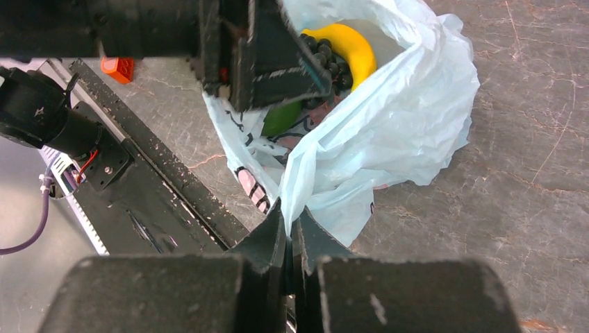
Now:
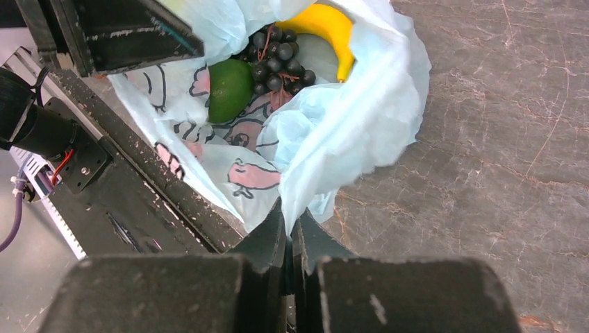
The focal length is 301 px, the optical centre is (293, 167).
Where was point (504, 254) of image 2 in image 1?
[509, 259]
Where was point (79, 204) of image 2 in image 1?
[101, 201]
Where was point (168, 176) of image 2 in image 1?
[185, 177]
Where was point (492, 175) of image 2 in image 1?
[499, 181]
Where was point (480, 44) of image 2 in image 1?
[489, 57]
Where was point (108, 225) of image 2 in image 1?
[128, 221]
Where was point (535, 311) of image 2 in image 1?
[540, 315]
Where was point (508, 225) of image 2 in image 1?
[514, 230]
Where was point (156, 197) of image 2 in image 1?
[174, 196]
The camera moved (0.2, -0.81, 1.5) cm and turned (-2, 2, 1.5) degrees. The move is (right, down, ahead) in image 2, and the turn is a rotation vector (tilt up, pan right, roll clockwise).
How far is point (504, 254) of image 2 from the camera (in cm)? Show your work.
Match in image 1: (509, 259)
Lens distortion: small
Without the rotation = (509, 259) rotated by (2, -2, -1.5) degrees = (494, 240)
Parallax in y = 240 - 254 = -14 px
Pixels from centre = 240 - 167 = 73 px
Depth = (focal length * move down - pixels from centre * move ahead) / parallax = (301 * (-0.81) - 73 * 1.5) / (-14) = (-243.81 - 109.5) / (-14) = -353.31 / (-14) = 25.2 cm
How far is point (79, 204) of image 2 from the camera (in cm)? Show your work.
Match in image 1: (101, 201)
Lens distortion: small
Without the rotation = (101, 201) rotated by (2, -2, -1.5) degrees = (87, 196)
Parallax in x = 87 - 79 = 8 px, too small to triangulate
Depth by eye ≈ 40.3 cm
